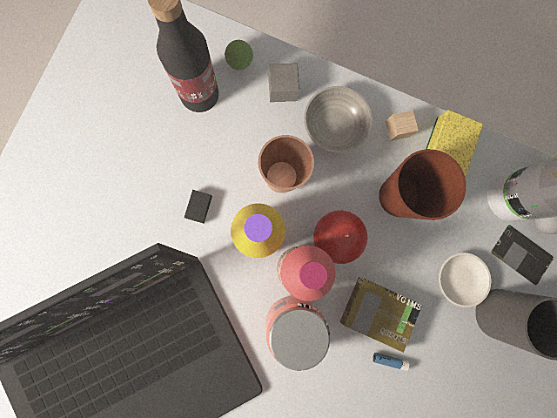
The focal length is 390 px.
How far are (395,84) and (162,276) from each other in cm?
113.2

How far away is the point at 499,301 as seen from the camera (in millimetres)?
542

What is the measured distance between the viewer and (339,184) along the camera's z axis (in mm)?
597

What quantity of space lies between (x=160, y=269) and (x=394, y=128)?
387mm

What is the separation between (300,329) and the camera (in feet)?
1.53

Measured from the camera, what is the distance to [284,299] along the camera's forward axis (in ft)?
1.81

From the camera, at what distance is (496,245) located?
1.963 feet

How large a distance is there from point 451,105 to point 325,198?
98.6 cm

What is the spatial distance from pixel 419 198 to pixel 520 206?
0.439 ft

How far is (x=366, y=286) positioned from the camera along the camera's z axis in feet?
1.82

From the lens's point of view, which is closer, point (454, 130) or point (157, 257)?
point (157, 257)

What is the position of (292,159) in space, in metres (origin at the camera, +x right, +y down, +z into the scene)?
(0.021, -0.072, 0.568)

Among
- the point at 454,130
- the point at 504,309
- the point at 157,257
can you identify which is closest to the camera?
the point at 157,257

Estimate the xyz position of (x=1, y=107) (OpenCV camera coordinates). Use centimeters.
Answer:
(-90.6, -33.1, 127.1)

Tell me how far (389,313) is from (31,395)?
50.6 centimetres

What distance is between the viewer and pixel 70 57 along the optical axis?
0.60 m

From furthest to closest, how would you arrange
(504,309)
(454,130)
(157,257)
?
(454,130) → (504,309) → (157,257)

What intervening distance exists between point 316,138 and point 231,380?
371mm

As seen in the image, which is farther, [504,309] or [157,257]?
[504,309]

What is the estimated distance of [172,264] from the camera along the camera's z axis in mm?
472

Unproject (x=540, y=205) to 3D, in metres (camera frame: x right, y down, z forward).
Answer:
(0.339, -0.005, 0.503)

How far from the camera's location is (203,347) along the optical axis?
0.55 m

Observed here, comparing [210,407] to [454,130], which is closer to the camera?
[210,407]
